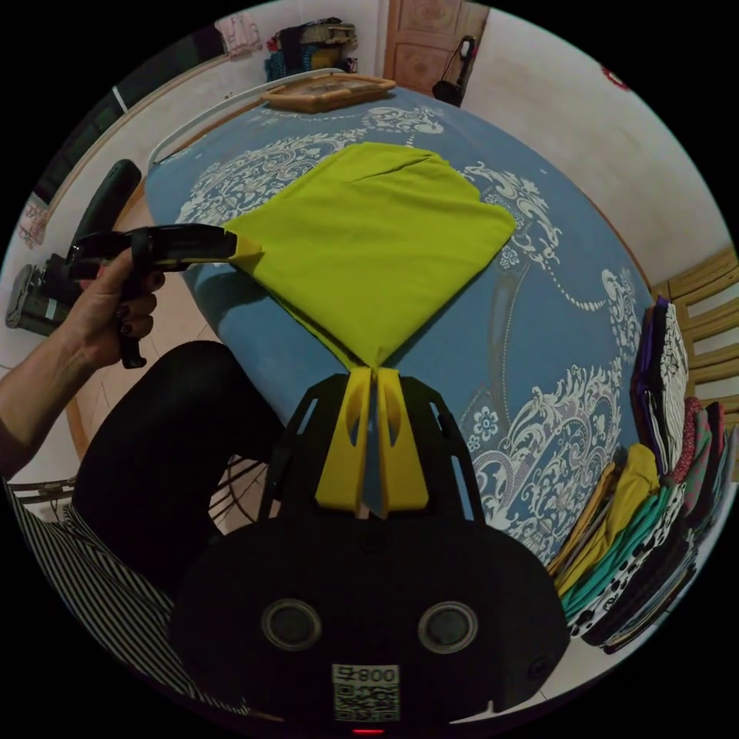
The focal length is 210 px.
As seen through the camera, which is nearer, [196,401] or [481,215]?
[196,401]

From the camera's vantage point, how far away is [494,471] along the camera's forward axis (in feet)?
0.96

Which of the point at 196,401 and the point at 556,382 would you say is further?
the point at 556,382

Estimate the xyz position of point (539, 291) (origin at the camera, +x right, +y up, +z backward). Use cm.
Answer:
(33.3, 16.9, -33.7)

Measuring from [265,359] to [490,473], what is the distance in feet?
1.27

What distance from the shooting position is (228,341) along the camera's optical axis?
0.988ft

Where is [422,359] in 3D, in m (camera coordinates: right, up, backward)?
(0.071, 0.024, -0.307)

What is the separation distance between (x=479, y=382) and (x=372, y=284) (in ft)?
0.71

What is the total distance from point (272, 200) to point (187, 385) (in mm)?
386

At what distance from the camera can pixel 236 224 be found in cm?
29.4

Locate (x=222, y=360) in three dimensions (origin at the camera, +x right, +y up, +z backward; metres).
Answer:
(-0.232, 0.024, -0.286)

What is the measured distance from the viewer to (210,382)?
0.26m

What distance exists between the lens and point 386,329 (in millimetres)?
286

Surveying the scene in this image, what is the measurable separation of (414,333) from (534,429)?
268 millimetres

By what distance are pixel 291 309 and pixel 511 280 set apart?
0.39m

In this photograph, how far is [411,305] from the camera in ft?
0.97

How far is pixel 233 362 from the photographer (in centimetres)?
29.8

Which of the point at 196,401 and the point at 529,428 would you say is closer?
the point at 196,401

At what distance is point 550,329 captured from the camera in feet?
1.08

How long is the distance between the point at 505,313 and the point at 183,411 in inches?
20.55

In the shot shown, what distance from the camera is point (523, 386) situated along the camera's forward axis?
313 mm
